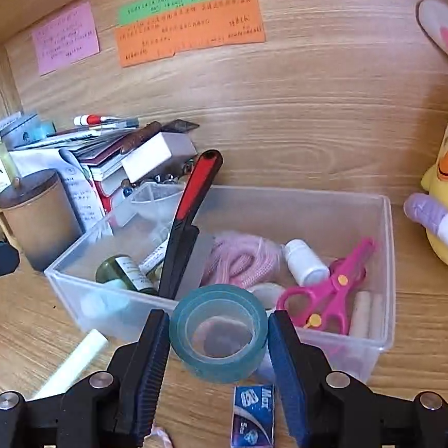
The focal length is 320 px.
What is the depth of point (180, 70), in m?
0.37
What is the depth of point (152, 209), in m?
0.37
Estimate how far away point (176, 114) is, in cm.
41.3
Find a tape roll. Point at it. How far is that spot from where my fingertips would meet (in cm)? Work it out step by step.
Where the fingertips would meet: pixel (218, 330), depth ≈ 12.9 cm
Tape roll: pixel (217, 324), depth ≈ 12.8 cm
Forward = object depth - fingertip depth = 12.8 - 12.9 = -0.1 cm
Right of the fingertips ≈ 0.0 cm
Down from the fingertips ≈ -0.3 cm
Straight-line distance = √(forward² + right² + down²) = √((-0.1)² + 0.0² + (-0.3)²) = 0.3 cm
